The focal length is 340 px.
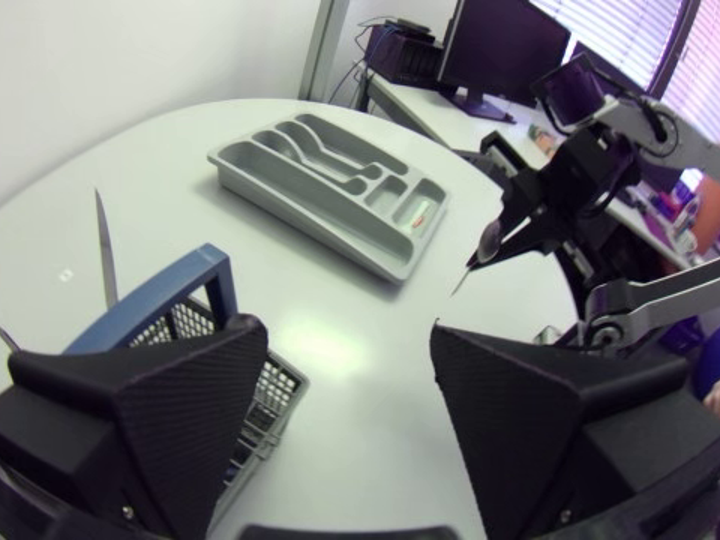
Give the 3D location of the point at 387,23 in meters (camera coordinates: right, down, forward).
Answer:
(0.122, -0.982, 1.098)

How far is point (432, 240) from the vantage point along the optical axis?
0.570m

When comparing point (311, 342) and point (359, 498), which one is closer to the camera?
point (359, 498)

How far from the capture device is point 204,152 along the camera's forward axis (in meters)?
0.566

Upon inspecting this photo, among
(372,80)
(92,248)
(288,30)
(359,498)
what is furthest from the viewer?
(372,80)

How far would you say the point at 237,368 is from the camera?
8.6 cm

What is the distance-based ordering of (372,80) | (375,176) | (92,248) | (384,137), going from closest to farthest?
(92,248) → (375,176) → (384,137) → (372,80)

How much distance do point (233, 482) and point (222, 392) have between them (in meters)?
0.137

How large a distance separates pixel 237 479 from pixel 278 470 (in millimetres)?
127

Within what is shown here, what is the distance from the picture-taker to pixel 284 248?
1.530ft

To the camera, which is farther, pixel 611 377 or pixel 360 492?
pixel 360 492

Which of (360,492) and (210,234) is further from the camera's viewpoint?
(210,234)

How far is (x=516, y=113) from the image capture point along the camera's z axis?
1.471 meters

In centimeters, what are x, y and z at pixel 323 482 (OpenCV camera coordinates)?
(-3.3, 20.5, 28.0)

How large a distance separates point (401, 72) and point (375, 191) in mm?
873

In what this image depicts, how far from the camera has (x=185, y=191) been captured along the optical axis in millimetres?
485

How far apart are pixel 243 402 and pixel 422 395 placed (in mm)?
322

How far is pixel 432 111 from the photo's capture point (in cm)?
106.8

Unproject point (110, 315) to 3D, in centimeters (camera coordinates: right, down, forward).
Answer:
(-10.5, 2.2, 11.5)

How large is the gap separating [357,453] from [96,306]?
1.113 ft

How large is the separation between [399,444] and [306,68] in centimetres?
90.1

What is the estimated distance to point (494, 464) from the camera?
2.54 inches

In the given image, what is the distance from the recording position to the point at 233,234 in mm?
456
